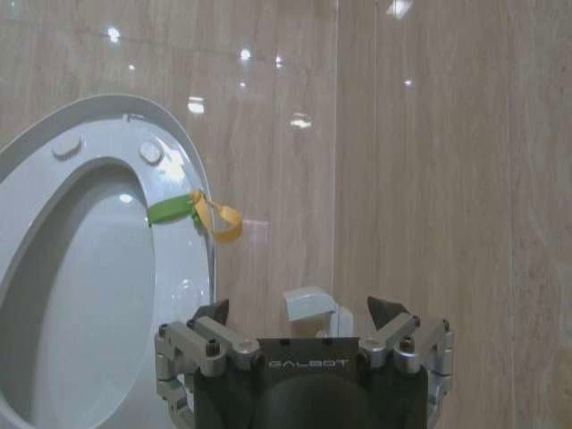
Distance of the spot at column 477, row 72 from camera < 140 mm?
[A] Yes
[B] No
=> B
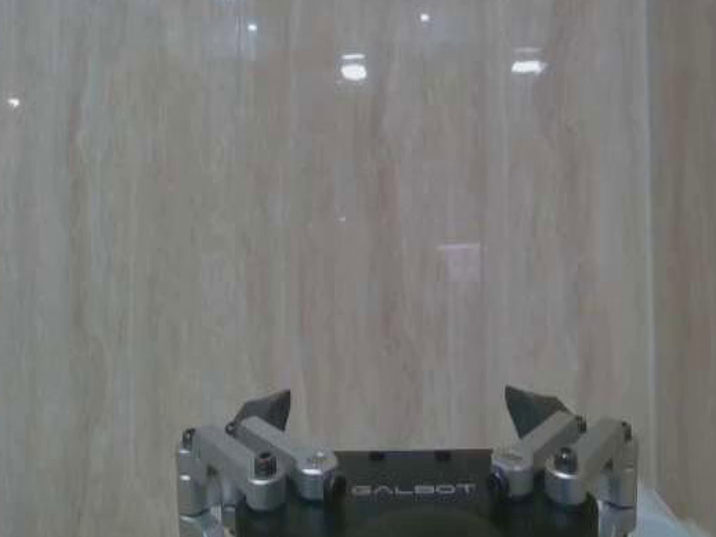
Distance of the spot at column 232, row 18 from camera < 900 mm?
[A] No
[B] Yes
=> B
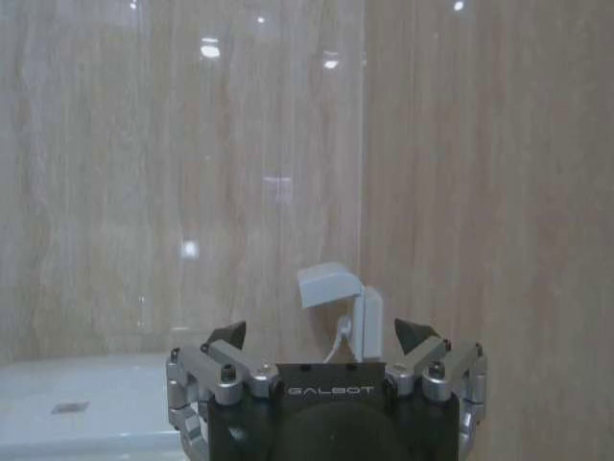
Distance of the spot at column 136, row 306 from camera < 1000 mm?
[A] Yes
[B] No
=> A
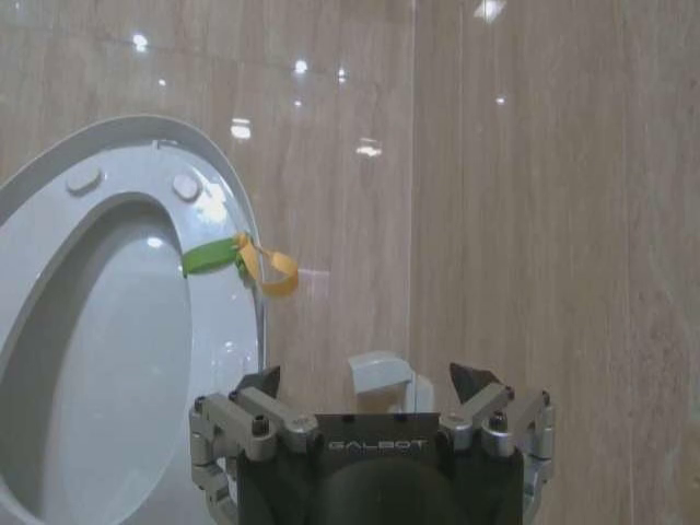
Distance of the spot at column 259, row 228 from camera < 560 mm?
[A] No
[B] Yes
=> A
